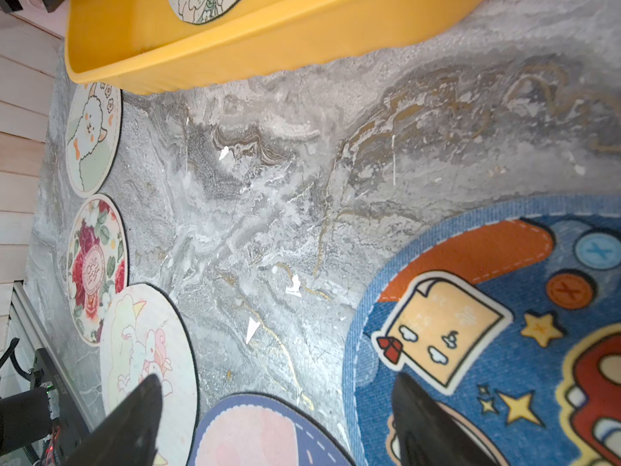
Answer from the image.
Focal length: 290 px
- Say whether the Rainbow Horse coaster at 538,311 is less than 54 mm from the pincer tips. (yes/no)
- No.
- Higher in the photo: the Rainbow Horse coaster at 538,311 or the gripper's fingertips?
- The Rainbow Horse coaster at 538,311.
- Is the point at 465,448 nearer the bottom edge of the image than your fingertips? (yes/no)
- Yes.
